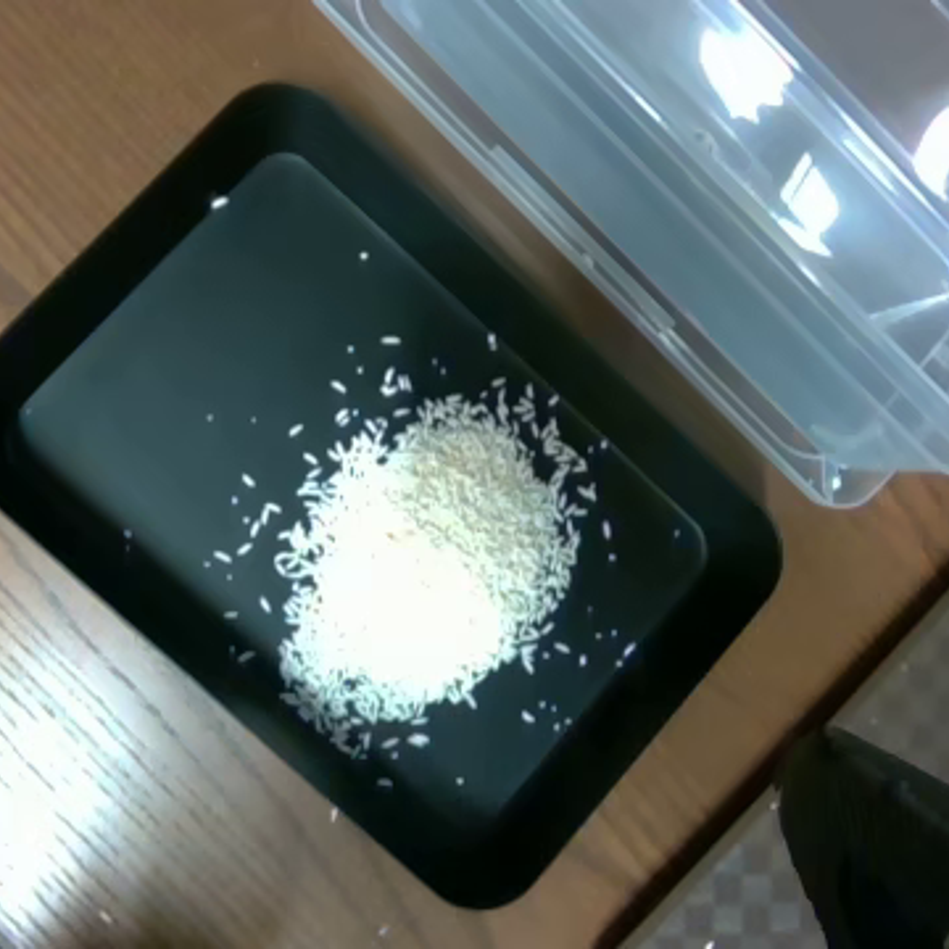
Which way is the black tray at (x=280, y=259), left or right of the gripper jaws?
Left.
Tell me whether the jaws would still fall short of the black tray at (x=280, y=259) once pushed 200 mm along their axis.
Yes.
